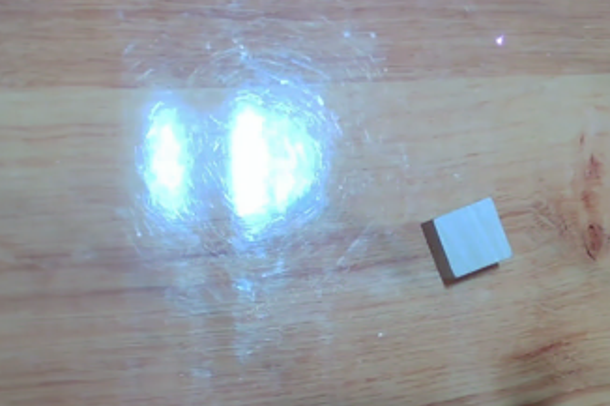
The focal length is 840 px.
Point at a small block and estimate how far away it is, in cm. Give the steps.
Position in the image: (468, 229)
Edges: (461, 208), (483, 267)
Apparent size = sqrt((483 - 461)**2 + (267 - 208)**2) = 63 px
True size ~ 3.0 cm
Distance = focal length * true size / apparent size = 840 * 3.0 / 63 = 40.0 cm
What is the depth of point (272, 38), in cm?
42.4
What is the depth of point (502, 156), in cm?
42.5
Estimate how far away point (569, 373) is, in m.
0.427
